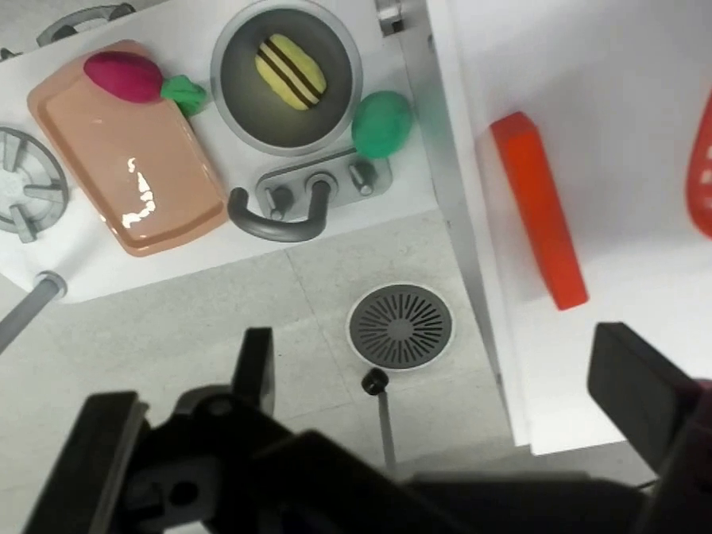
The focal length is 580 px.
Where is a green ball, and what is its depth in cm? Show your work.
Location: (382, 125)
Endpoints: (383, 90), (383, 159)
Span in pixels = 159 − 90 = 69 px
Physical span ≈ 6.9 cm
Depth = focal length × physical span ÷ span in pixels = 580 × 6.9 ÷ 69 = 58.0 cm
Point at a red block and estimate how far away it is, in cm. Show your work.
Location: (541, 210)
Endpoints: (509, 115), (573, 308)
Span in pixels = √((573 − 509)² + (308 − 115)²) = 203 px
Physical span ≈ 9.5 cm
Depth = focal length × physical span ÷ span in pixels = 580 × 9.5 ÷ 203 = 27.1 cm
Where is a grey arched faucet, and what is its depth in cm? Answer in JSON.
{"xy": [279, 231], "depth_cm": 53.0}
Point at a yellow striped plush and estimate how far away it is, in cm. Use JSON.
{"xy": [291, 72], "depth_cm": 63.4}
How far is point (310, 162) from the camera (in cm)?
66.5
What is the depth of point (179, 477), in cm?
11.3
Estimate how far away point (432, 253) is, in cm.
121.3
